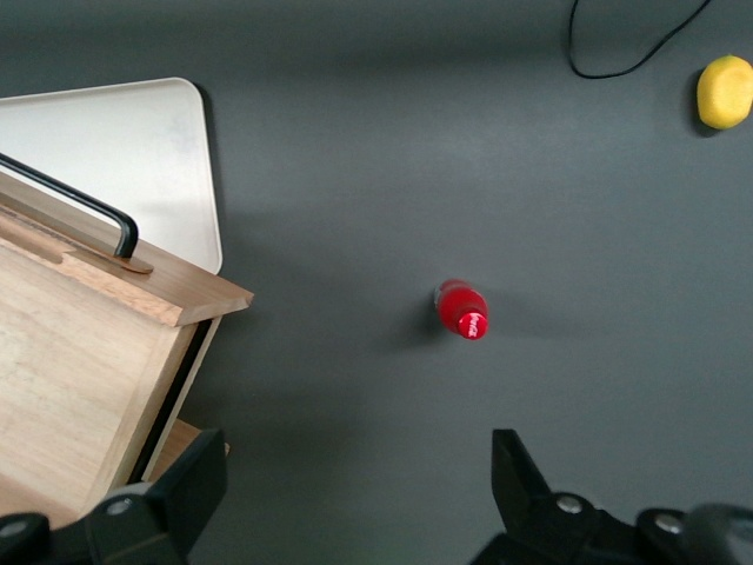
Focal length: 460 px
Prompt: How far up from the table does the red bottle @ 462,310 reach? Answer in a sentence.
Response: I'd say 7.4 inches.

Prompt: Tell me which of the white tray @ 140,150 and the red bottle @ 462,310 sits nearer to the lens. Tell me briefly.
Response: The red bottle, it seems.

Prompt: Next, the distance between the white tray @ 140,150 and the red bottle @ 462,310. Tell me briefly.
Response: Somewhere around 18.9 inches.

